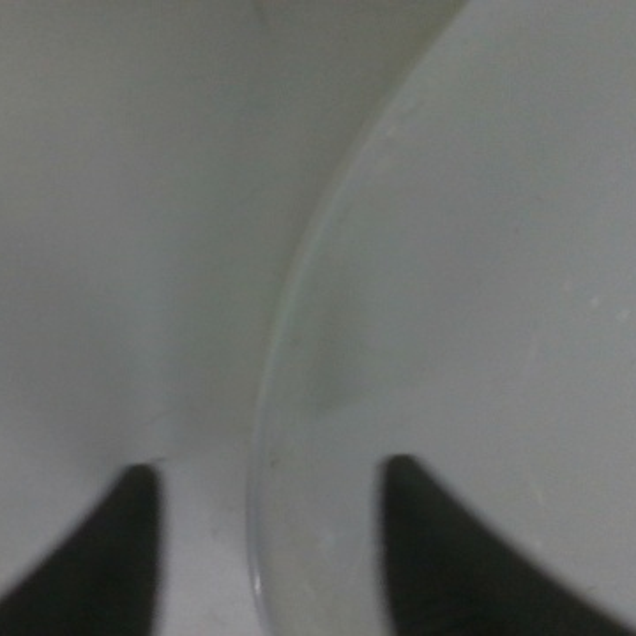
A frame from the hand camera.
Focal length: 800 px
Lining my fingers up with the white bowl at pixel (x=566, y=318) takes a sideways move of 0.051 metres to the right.
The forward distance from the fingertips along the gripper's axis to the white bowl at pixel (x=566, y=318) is 0.029 metres.
